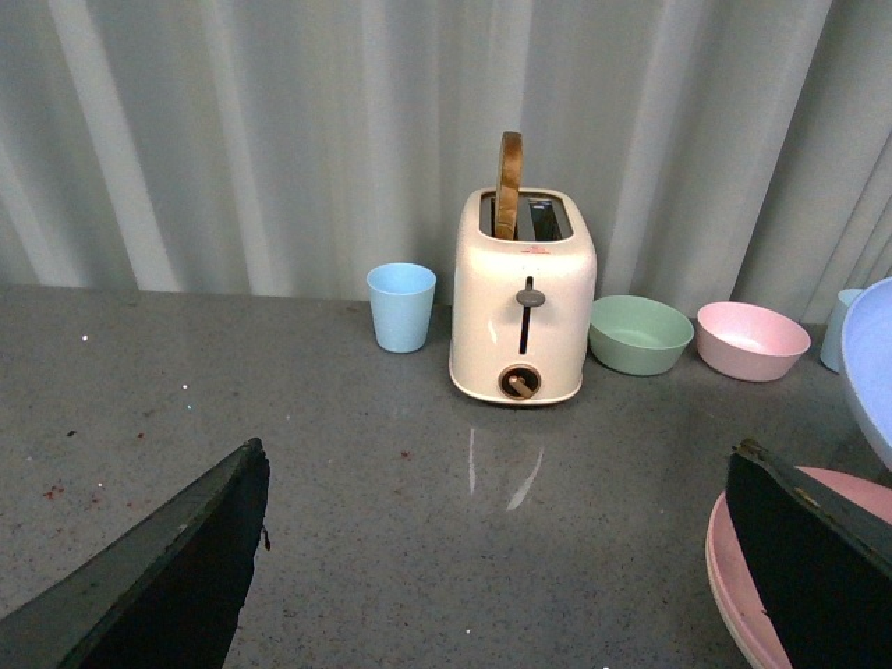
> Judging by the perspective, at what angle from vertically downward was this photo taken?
60°.
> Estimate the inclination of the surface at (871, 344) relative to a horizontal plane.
42°.
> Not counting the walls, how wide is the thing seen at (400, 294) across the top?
7.5 cm.
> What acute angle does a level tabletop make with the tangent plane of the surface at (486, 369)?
89°.
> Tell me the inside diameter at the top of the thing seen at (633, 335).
12.3 cm.
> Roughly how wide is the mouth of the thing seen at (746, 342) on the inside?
11.3 cm.
